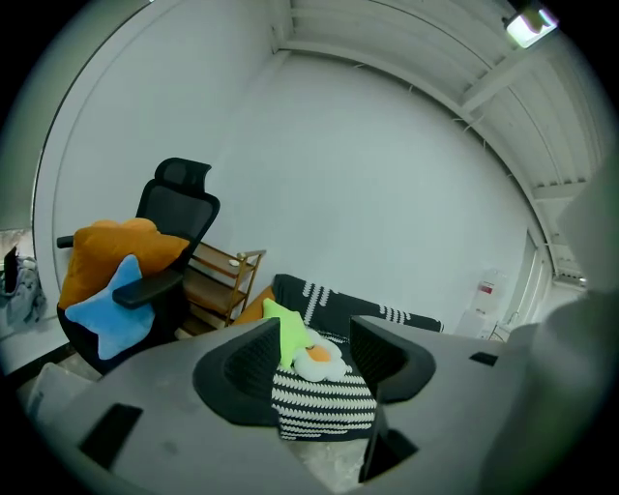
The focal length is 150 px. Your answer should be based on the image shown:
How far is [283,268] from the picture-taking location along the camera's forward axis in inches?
39.42

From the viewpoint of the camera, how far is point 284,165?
94.4 centimetres

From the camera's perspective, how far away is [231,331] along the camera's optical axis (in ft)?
0.22

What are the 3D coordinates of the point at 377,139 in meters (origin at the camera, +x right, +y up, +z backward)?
(0.512, 0.826, -0.925)

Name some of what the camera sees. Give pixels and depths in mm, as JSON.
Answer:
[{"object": "star pillow", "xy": [288, 334], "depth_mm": 572}]

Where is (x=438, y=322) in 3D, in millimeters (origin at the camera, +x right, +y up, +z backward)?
(1171, -700, -1003)

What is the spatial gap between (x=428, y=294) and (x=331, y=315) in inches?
34.37

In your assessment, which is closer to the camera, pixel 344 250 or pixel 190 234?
pixel 190 234

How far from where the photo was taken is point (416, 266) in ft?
3.29

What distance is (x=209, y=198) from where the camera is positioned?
0.57 metres

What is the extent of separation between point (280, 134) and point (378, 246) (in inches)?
42.92

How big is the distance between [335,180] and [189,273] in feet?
3.93

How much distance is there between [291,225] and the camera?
0.98 meters

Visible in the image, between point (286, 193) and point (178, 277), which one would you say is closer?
point (178, 277)

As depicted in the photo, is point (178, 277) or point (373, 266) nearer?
point (178, 277)

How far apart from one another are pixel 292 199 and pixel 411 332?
992 mm

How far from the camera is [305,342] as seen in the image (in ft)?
2.07

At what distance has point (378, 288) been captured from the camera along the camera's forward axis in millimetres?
1014
